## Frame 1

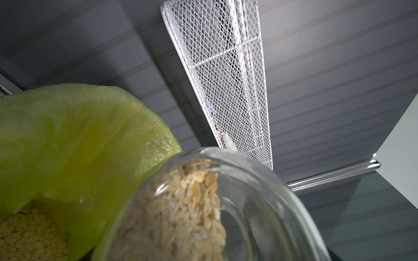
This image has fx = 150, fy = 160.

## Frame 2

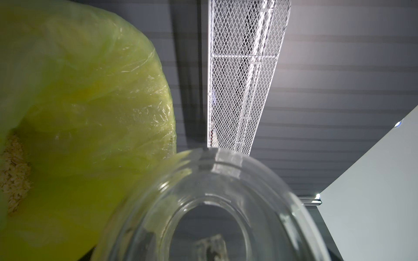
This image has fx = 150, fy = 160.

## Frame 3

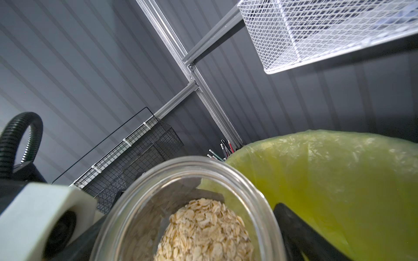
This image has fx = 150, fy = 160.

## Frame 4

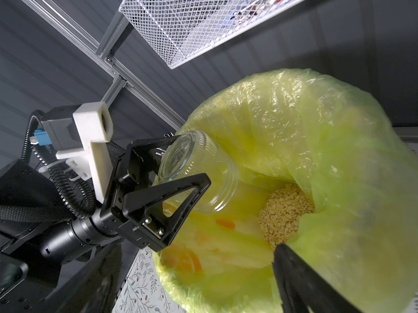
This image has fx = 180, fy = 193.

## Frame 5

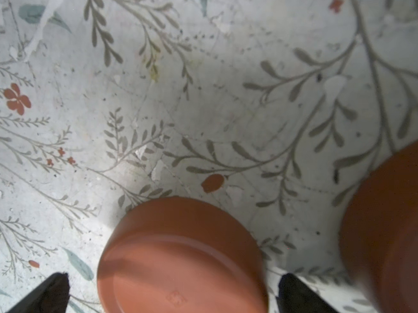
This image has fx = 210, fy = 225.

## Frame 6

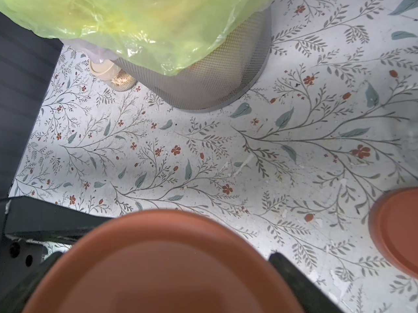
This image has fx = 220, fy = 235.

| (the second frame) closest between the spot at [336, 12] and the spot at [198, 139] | the spot at [336, 12] |
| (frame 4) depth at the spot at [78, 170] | 5.8in |
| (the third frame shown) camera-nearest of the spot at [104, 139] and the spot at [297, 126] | the spot at [297, 126] |
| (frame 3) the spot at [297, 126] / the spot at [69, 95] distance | 27.8in |
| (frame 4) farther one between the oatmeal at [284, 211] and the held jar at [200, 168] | the oatmeal |
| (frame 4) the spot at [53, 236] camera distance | 6.8in |
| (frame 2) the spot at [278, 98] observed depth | 16.0in |
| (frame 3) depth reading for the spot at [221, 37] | 16.5in |
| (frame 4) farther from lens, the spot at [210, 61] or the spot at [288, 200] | the spot at [210, 61] |
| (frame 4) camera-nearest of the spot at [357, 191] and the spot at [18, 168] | the spot at [357, 191] |
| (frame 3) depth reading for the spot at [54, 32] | 17.3in |
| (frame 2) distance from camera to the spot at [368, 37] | 12.2in |
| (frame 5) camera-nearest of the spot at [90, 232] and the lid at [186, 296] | the lid at [186, 296] |
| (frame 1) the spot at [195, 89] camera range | 8.6in |
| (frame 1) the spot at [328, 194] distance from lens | 25.8in |
